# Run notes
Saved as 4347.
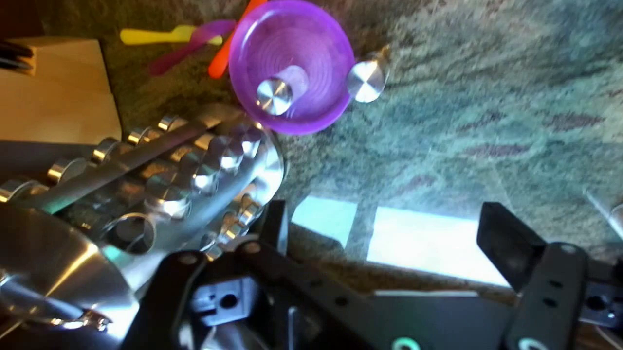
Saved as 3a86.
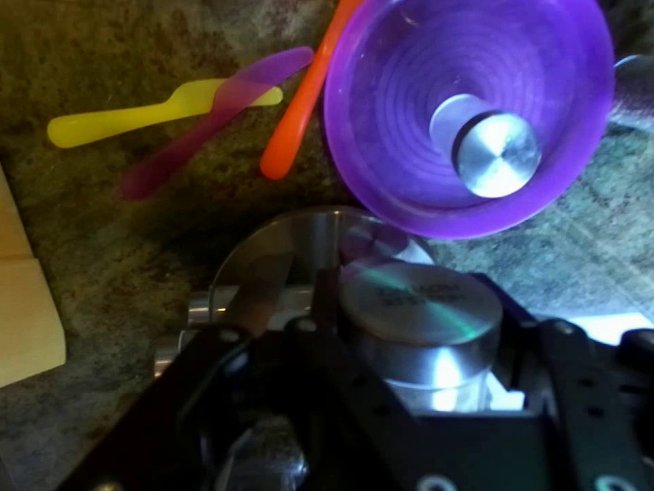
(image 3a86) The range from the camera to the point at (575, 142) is 14 in.
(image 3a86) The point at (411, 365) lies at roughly 5 in from the camera.
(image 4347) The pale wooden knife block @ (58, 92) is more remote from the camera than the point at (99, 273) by 8 in.
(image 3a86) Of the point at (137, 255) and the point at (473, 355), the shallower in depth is the point at (473, 355).
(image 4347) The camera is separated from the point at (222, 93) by 22 in.
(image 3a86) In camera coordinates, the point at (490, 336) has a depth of 5 in.
